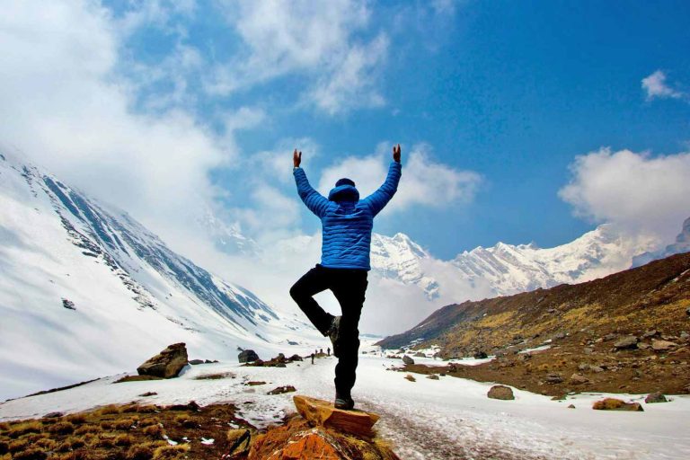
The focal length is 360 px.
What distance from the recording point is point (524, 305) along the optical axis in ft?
223

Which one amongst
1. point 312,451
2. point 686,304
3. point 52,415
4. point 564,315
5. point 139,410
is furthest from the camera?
point 564,315

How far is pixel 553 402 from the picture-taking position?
50.9 feet

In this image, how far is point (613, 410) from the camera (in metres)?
11.4

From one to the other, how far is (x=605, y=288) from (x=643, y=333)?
26544mm

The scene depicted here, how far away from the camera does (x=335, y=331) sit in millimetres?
5469

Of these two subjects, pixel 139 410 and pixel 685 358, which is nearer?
pixel 139 410

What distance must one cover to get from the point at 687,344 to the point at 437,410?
20442mm

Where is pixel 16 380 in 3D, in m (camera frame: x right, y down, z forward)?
(-66.63, 30.53, 72.94)

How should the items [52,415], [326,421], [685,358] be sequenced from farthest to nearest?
[685,358], [52,415], [326,421]

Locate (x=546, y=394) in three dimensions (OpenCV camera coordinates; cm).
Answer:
(1017, 831, 1812)

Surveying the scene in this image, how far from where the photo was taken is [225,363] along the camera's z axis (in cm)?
4003

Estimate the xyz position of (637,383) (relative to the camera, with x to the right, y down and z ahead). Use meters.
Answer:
(13.80, 7.23, 16.97)

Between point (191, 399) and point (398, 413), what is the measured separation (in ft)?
28.8

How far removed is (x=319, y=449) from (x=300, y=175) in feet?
14.0

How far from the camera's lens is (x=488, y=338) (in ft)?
197

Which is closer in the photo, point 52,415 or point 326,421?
point 326,421

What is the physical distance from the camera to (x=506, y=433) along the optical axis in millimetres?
6621

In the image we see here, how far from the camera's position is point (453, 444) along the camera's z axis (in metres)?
5.93

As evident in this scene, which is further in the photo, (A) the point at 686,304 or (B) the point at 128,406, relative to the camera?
(A) the point at 686,304

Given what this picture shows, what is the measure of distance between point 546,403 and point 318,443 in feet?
48.2

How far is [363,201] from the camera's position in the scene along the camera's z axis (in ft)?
19.3

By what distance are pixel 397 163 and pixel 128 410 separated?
11.1 m
